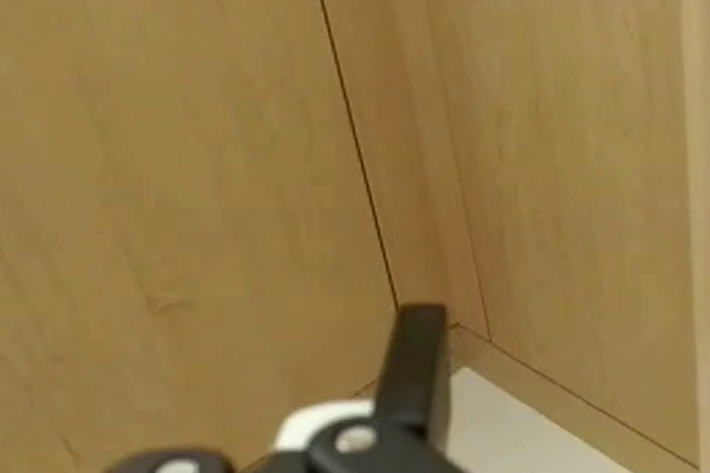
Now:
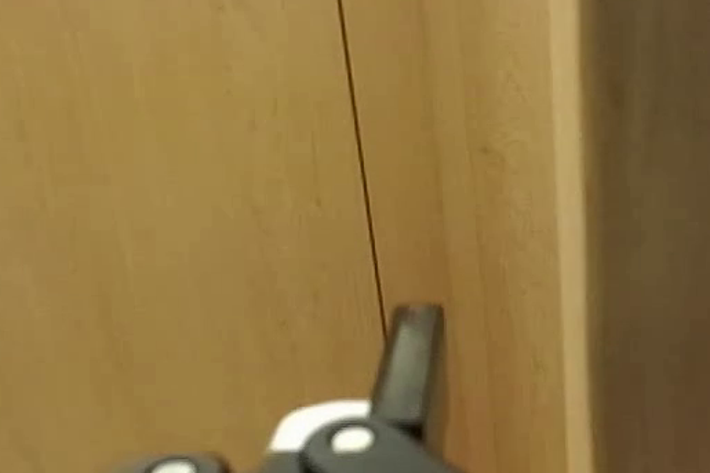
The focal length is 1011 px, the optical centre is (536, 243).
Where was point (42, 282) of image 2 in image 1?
[26, 74]
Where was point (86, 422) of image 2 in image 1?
[88, 215]
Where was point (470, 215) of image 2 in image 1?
out of view
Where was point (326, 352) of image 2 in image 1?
[298, 137]
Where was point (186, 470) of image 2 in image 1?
on the gripper
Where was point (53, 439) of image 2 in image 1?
[59, 233]
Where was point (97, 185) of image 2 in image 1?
out of view
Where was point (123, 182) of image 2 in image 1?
out of view
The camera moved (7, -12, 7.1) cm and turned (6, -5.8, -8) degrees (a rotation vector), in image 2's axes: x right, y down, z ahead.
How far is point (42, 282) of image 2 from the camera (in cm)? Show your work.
Same point in image 1: (26, 74)
Lens distortion: small
Corrected for the turn = (26, 74) rotated by (-6, 5.8, 8) degrees = (174, 128)
Disparity in y = 128 - 282 = -154 px
Pixels from centre = 128 - 243 = -115 px
Depth = (focal length * move down - pixels from centre * move ahead) / disparity = (1011 * (-12) - (-115) * 7.1) / (-154) = (-12132 - (-816.5)) / (-154) = -11315.5 / (-154) = 73.5 cm
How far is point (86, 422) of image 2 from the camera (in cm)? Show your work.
Same point in image 1: (88, 215)
Lens distortion: small
Corrected for the turn = (88, 215) rotated by (-6, 5.8, 8) degrees = (206, 267)
Disparity in y = 267 - 422 = -155 px
Pixels from centre = 267 - 243 = 24 px
Depth = (focal length * move down - pixels from centre * move ahead) / disparity = (1011 * (-12) - 24 * 7.1) / (-155) = (-12132 - 170.4) / (-155) = -12302.4 / (-155) = 79.4 cm
